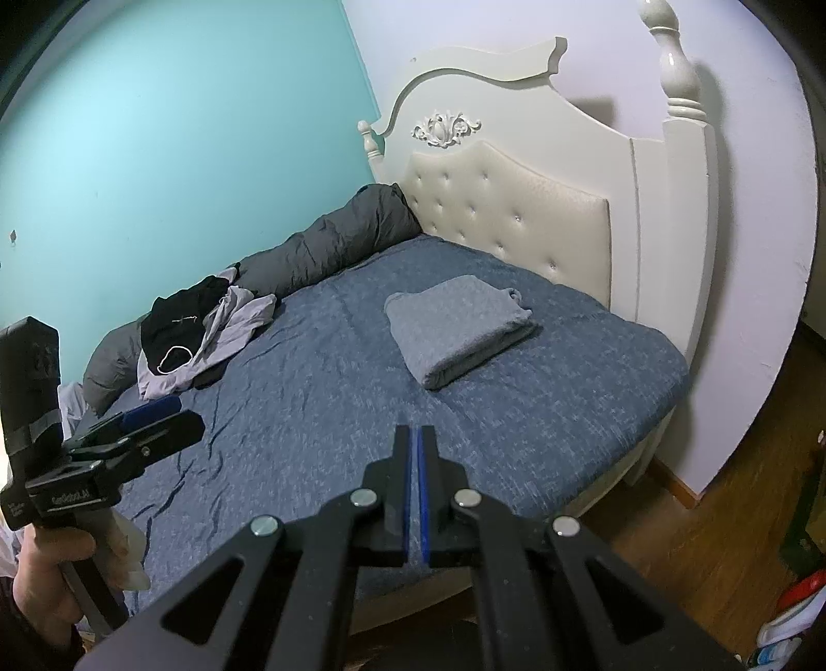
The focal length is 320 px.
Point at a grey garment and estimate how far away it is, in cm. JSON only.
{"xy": [445, 329], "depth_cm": 54.7}
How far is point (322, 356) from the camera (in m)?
0.734
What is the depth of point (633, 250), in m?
0.411
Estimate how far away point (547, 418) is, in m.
0.388
